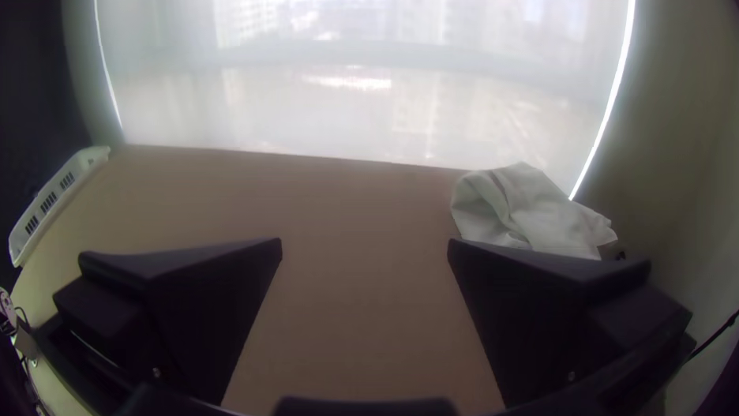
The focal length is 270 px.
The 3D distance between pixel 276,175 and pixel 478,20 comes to 56.7 cm.
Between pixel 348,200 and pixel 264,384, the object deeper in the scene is pixel 348,200.
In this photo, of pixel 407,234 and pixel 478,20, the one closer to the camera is pixel 407,234.
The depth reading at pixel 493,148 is 70.6 cm.
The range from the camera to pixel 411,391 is 24.1 cm.
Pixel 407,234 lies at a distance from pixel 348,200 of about 11.7 cm.
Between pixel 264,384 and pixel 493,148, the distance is 75.6 cm.
